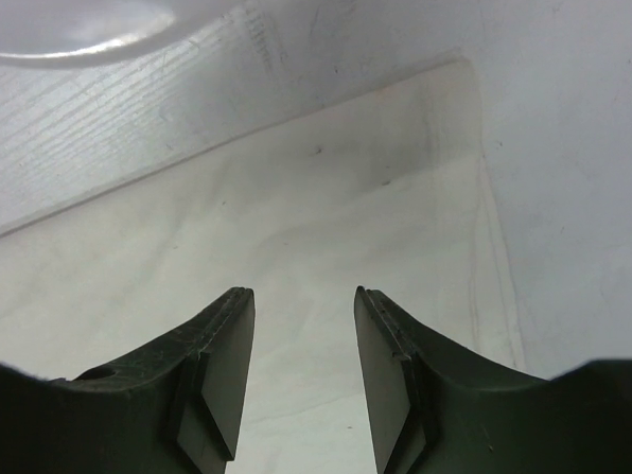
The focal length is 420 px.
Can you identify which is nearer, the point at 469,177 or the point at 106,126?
the point at 106,126

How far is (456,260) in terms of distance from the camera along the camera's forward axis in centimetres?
21.1

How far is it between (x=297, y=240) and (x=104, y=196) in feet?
0.27

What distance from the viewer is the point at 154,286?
0.625 feet

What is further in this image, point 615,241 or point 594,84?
point 615,241

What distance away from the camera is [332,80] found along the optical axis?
16.0cm

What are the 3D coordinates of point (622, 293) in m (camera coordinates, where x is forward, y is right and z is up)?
(0.240, 0.175, -0.032)

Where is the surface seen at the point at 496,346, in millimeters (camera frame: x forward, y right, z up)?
(245, 106, -64)

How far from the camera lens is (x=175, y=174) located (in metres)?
0.17

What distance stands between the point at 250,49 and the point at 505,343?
20.9cm

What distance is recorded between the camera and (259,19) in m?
0.15

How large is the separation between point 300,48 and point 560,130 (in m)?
0.12

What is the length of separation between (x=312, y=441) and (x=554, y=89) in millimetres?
233

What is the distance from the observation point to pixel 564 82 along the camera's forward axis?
17.5 cm

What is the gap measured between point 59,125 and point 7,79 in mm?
21

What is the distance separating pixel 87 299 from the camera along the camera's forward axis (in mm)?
188

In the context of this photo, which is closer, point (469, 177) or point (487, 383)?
point (487, 383)

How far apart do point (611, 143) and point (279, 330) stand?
0.18 metres

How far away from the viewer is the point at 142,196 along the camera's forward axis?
17.0cm

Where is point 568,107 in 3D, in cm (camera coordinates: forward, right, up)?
(18.1, 10.9, 5.6)

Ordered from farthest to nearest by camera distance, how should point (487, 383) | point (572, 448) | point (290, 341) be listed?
1. point (290, 341)
2. point (487, 383)
3. point (572, 448)

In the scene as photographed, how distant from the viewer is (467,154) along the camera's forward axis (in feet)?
0.60

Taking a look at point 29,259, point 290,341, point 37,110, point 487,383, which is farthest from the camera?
point 290,341
